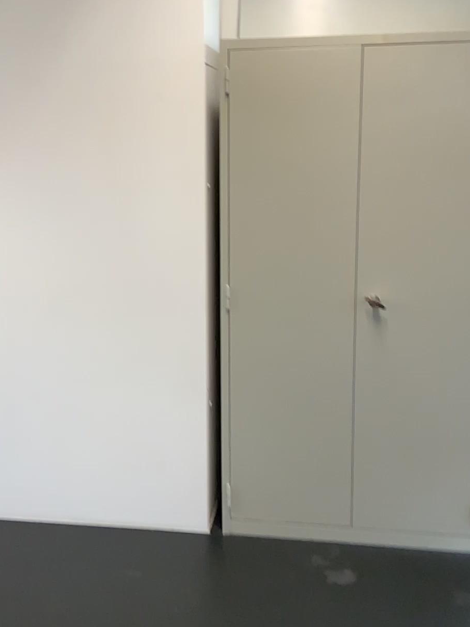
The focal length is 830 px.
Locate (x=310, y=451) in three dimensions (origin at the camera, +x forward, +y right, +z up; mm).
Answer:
(3216, 286, -523)

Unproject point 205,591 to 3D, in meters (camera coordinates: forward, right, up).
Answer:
(2.92, -0.10, -0.96)

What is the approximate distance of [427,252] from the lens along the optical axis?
9.81 feet

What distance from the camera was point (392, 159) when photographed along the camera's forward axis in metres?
2.93

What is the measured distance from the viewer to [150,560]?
3.13 meters

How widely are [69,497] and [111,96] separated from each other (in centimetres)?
162

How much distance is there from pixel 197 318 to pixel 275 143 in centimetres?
73

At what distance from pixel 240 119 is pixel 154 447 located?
1322 millimetres

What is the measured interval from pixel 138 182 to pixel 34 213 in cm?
44

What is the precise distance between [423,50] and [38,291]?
66.2 inches

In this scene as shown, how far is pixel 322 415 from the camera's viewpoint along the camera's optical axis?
3.18m

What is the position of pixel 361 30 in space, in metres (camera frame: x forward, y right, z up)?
(3.23, 0.49, 1.11)

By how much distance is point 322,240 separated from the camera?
3.02m

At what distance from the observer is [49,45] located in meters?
3.00

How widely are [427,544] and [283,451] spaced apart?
642 millimetres

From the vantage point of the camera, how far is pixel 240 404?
126 inches

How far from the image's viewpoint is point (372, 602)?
288cm

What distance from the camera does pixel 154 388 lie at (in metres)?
3.26
